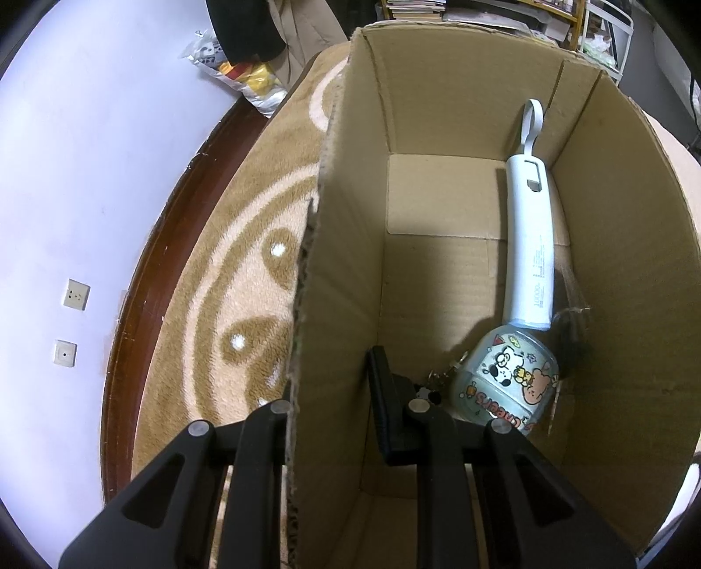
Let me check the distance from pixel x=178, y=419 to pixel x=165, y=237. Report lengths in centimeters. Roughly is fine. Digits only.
84

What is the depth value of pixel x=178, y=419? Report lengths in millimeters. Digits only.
181

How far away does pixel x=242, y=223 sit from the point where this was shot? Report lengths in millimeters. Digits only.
222

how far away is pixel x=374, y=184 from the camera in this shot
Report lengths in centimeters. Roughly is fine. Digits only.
13

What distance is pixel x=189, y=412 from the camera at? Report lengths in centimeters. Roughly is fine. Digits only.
18

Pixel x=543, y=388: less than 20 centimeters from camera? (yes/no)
yes

